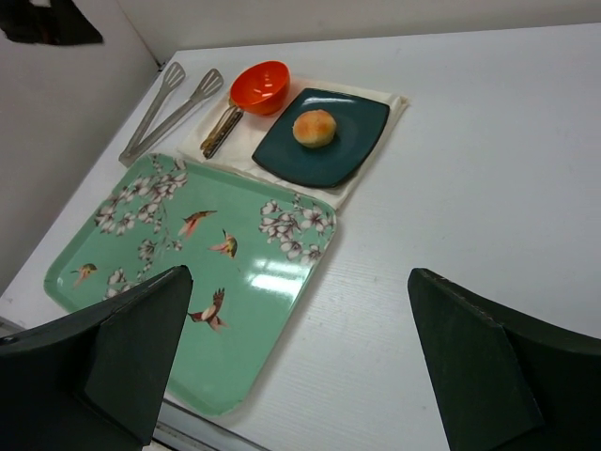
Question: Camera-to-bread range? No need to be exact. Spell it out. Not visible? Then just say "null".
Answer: Fifty-five centimetres

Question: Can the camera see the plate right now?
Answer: Yes

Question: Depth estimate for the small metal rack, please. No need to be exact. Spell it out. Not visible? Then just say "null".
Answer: null

